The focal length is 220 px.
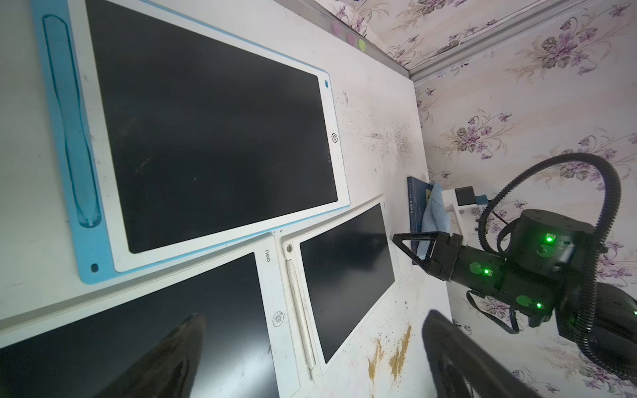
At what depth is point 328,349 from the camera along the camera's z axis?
27.7 cm

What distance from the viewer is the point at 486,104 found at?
1.919 ft

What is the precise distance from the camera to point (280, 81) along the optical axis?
26.6cm

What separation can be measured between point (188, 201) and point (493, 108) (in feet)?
2.374

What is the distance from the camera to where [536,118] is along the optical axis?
528 mm

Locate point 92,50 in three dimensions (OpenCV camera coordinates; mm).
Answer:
(-151, -92, 151)

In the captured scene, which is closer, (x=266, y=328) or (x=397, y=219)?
(x=266, y=328)

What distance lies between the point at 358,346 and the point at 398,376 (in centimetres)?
14.6

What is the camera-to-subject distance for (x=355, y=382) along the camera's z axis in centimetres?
30.8

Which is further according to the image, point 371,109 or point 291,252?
point 371,109

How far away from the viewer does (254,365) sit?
209 mm

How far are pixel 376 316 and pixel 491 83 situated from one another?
61.3 centimetres

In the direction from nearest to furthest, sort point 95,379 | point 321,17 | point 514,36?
point 95,379 < point 321,17 < point 514,36

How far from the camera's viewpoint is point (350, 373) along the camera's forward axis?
11.92 inches

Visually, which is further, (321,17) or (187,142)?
(321,17)

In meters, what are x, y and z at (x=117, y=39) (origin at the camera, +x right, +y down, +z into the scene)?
(-0.142, -0.105, 0.160)

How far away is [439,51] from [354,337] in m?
0.680

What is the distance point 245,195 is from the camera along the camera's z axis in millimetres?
218

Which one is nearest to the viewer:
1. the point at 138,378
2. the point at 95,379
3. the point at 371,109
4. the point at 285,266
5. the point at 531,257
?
the point at 138,378

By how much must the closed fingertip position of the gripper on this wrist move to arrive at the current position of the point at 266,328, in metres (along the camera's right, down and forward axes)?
(-0.048, 0.072, 0.125)

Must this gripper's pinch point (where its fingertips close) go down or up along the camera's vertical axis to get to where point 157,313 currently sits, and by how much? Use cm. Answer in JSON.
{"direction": "down", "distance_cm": 2.9}

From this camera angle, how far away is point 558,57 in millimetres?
491

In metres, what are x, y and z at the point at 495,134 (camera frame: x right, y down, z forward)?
(0.473, -0.151, 0.581)

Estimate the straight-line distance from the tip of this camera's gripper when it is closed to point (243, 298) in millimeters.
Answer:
135

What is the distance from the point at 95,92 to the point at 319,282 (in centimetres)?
25.9

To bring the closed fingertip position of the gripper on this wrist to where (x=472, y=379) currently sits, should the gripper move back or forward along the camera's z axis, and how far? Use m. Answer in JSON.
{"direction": "back", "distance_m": 0.028}

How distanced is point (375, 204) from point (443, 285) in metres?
0.395
